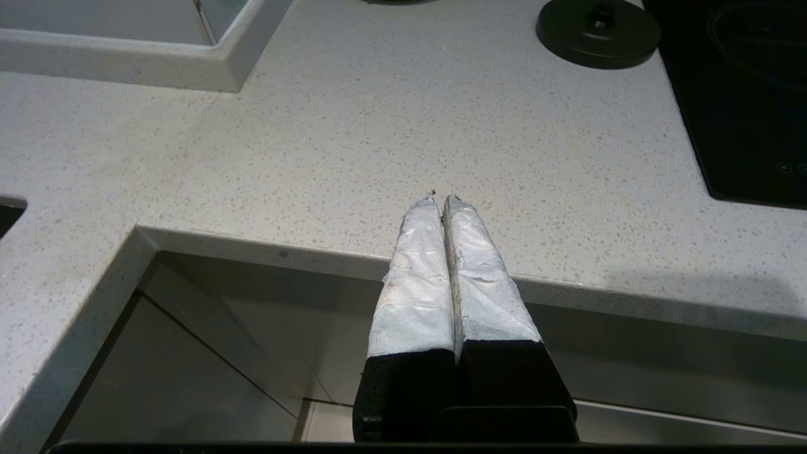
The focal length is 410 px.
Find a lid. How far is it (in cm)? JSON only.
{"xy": [601, 33], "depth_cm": 47.3}
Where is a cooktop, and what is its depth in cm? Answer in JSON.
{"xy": [732, 48], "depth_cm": 47.4}
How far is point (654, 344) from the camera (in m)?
0.429
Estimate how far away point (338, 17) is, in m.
0.521
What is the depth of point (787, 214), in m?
0.347
